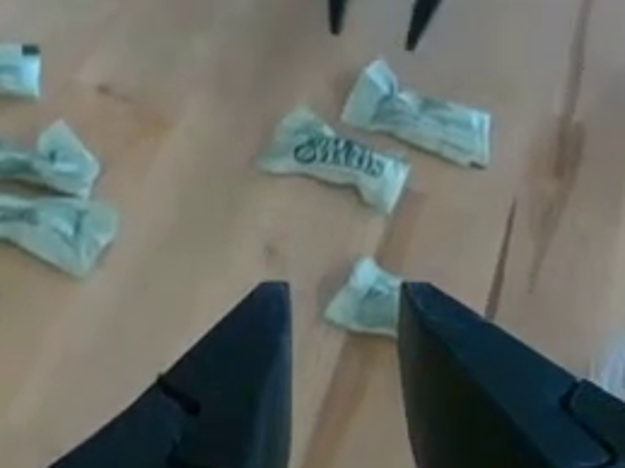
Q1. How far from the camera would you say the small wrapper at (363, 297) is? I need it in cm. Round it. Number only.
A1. 27

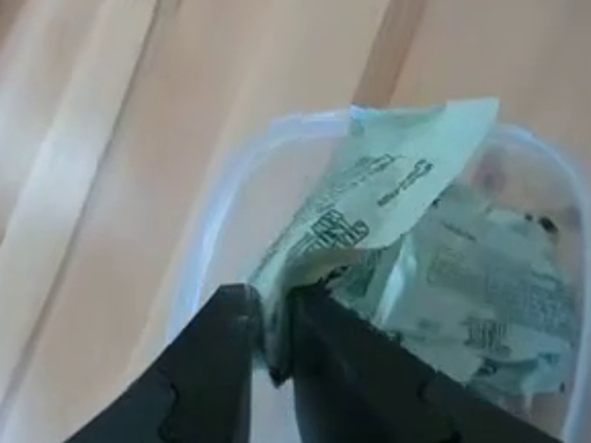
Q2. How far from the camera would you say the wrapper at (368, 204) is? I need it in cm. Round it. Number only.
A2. 12

